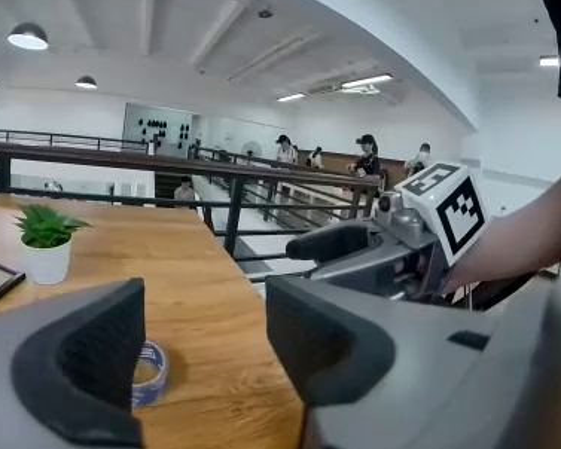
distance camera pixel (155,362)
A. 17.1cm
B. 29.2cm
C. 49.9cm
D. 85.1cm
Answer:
B.
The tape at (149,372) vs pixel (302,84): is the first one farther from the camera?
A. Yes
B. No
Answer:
B.
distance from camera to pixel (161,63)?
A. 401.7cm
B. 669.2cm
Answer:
A.
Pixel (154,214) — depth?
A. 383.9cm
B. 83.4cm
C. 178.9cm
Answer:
B.
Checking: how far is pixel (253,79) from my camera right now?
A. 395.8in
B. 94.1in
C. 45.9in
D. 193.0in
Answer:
D.
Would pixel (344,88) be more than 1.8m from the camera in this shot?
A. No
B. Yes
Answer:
B.
